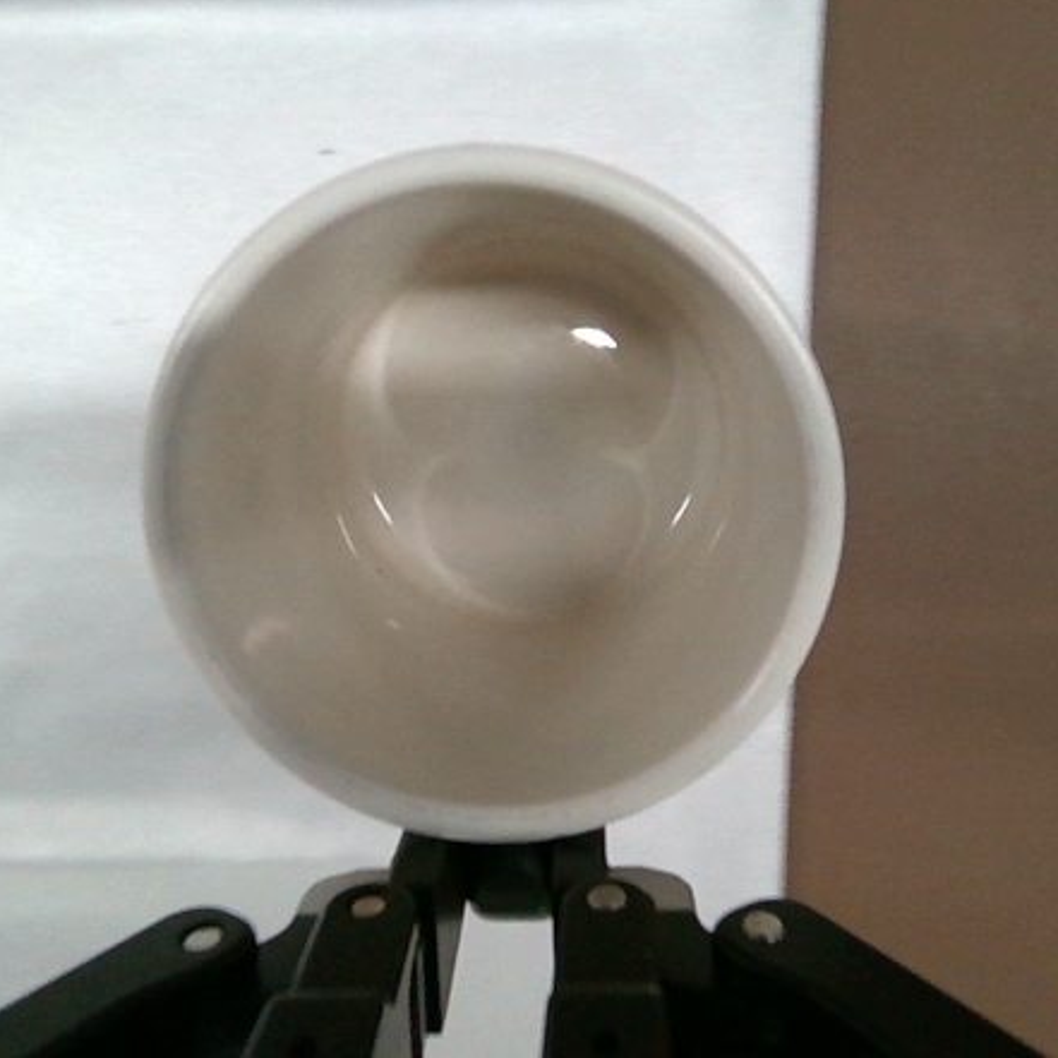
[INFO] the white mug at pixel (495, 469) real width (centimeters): 12
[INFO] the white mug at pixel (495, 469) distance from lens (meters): 0.20
